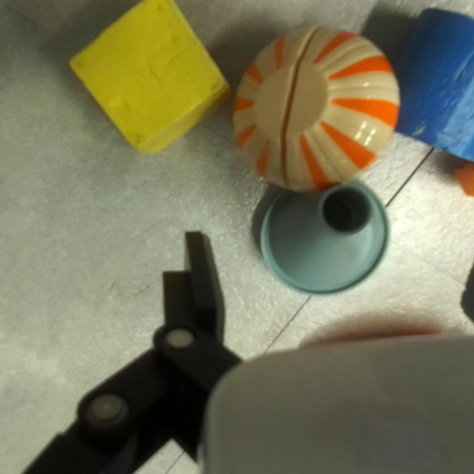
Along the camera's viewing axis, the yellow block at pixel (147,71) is 6.3 inches out.
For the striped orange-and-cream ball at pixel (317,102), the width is 2.0 inches.
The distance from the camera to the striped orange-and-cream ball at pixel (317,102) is 5.7 inches.
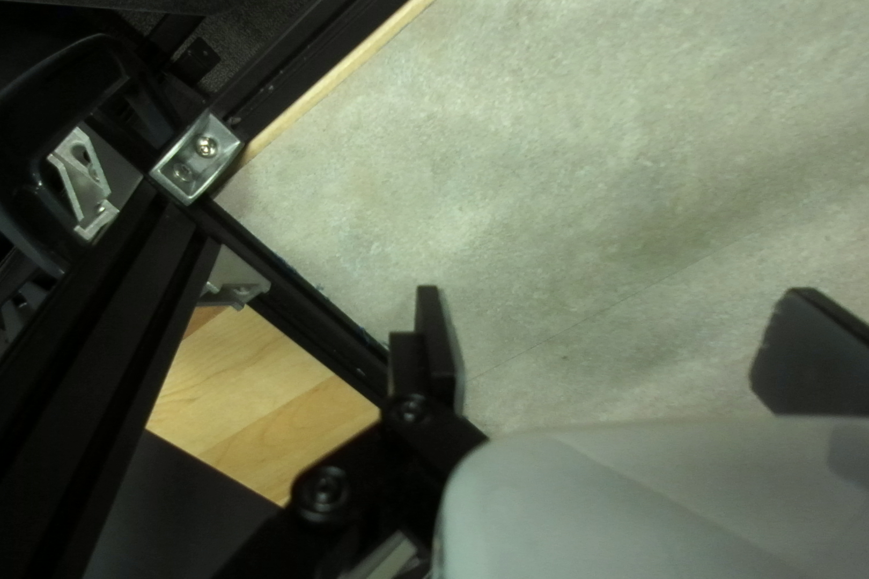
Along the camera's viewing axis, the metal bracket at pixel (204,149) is 9.0 inches out.
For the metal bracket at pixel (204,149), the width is 0.8 inches.
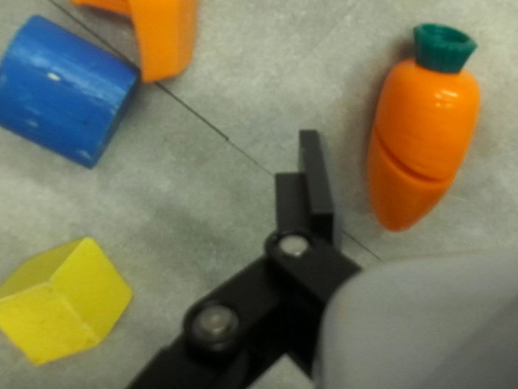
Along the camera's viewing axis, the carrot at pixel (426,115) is 6.6 inches out.
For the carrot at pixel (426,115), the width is 1.3 inches.
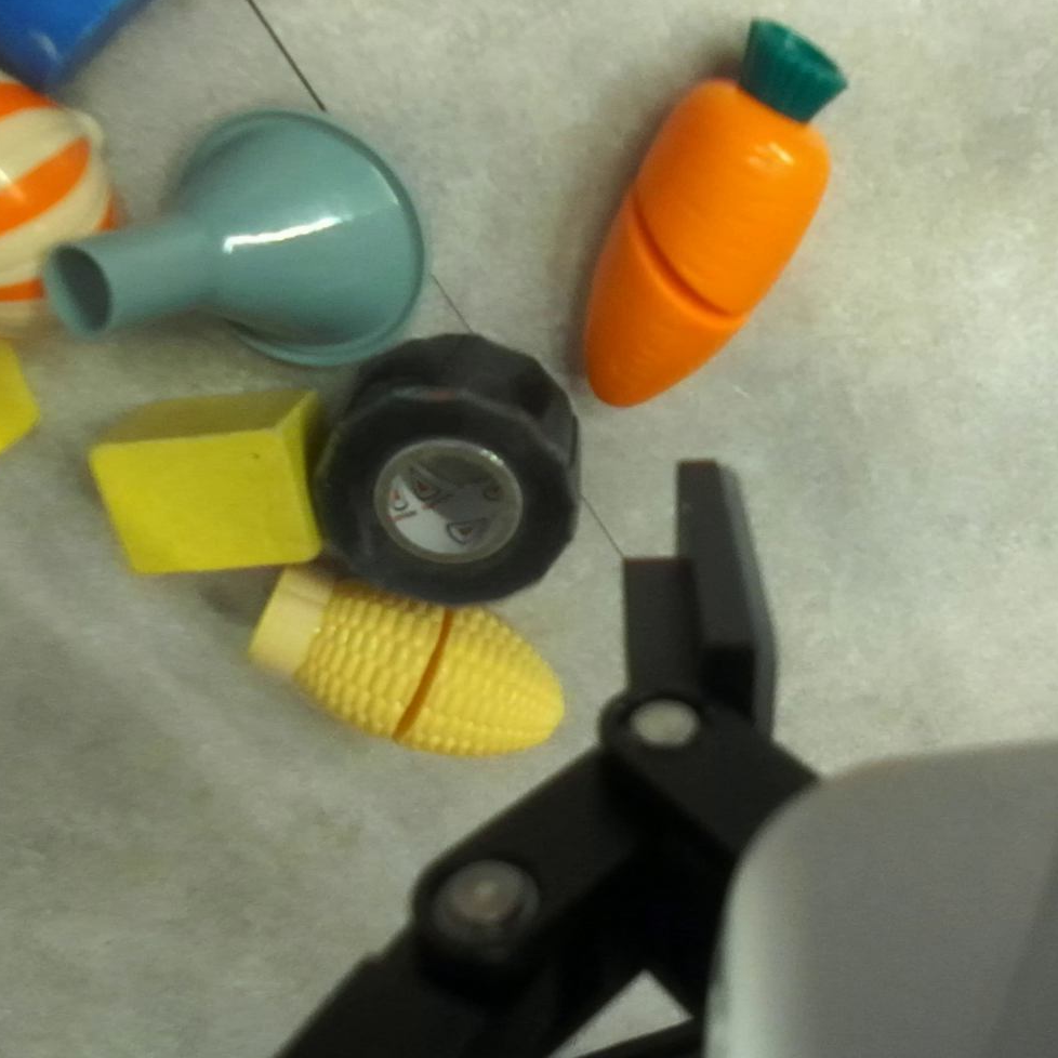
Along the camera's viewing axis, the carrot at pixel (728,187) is 8.4 inches out.
